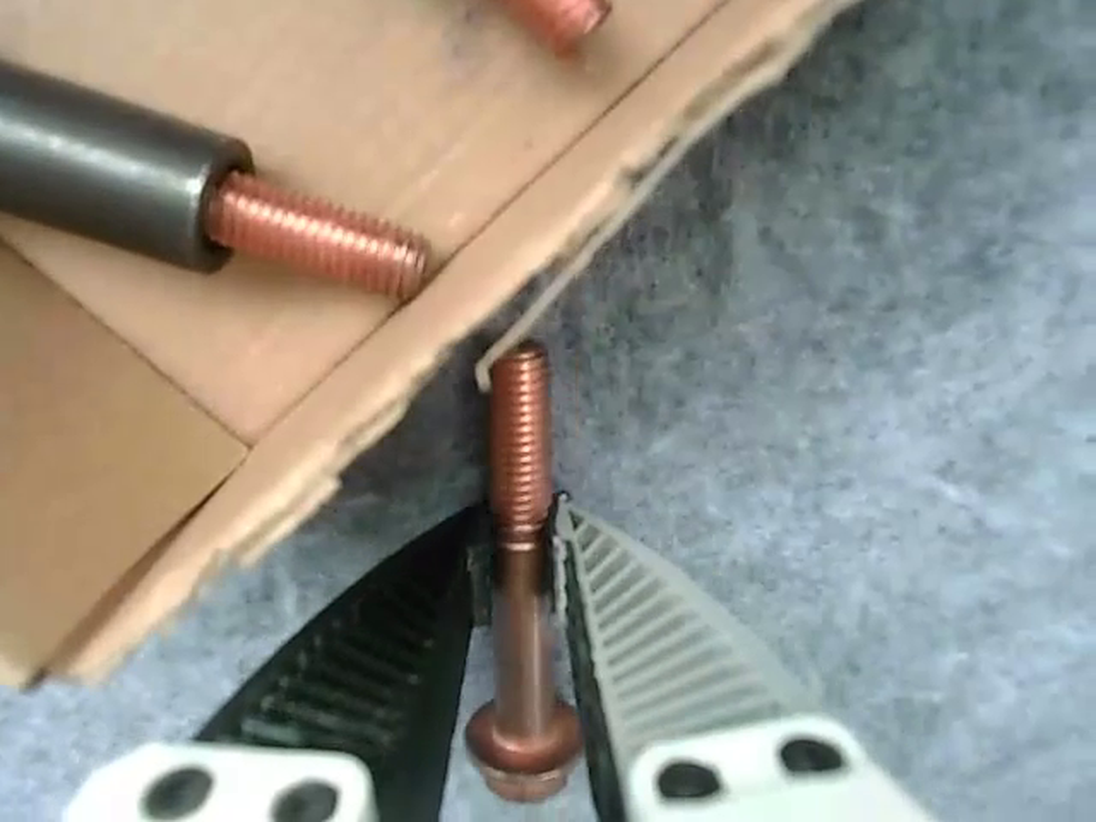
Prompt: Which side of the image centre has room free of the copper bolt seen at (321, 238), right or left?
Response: Right

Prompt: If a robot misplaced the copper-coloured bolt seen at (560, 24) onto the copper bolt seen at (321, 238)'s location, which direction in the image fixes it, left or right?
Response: Right

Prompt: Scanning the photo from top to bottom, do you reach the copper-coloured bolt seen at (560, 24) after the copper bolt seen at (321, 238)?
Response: No

